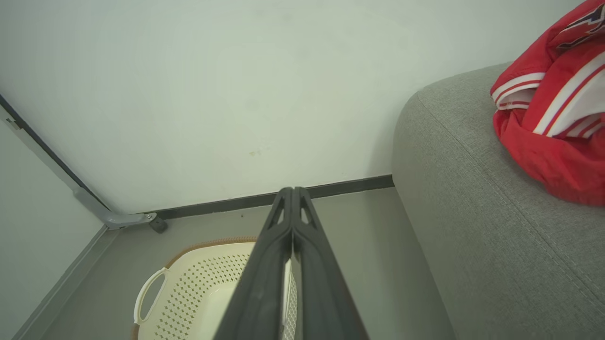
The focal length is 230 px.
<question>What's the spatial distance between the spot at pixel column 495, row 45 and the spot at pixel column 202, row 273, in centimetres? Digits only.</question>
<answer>82.3</answer>
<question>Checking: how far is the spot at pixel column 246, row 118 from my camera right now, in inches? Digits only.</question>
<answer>23.9</answer>
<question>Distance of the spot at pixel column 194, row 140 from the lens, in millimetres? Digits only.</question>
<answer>663</answer>
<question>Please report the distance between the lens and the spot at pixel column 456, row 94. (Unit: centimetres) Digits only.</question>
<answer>37.1</answer>
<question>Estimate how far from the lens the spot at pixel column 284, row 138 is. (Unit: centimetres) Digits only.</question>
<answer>63.7</answer>
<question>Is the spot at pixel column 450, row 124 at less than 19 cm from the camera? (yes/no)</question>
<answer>no</answer>
